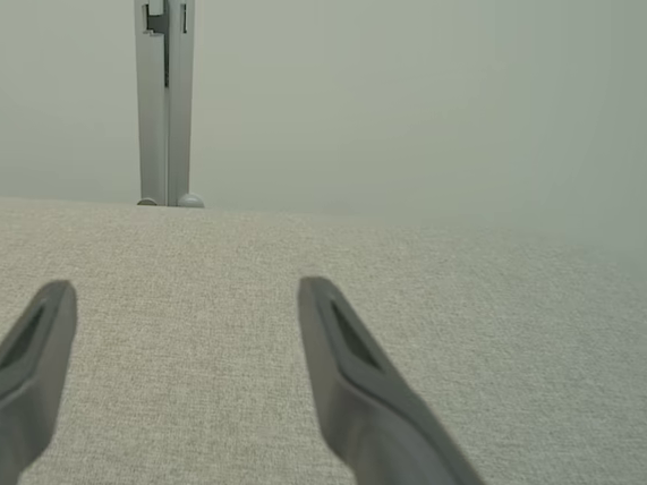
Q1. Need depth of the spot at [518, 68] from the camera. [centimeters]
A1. around 80.0 cm

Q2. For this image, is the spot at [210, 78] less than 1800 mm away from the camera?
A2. yes

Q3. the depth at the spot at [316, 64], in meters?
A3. around 0.756 m

